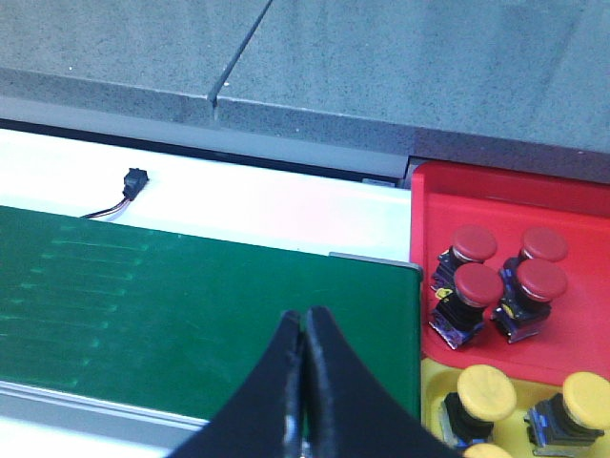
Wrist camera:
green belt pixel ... (192, 305)
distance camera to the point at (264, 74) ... 21.4 inches
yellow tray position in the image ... (431, 393)
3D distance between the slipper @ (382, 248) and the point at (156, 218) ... Not in frame
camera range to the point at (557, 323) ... 17.1 inches
